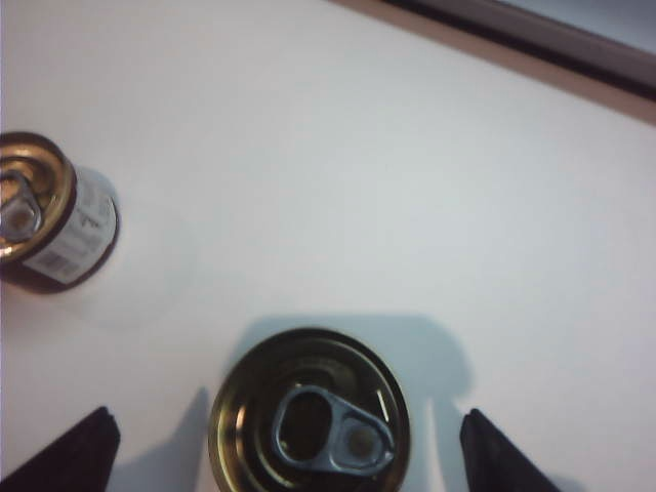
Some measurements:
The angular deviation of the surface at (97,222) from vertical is 2°.
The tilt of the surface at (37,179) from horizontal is 11°.
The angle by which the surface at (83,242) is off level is 90°.
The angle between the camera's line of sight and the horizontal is 67°.
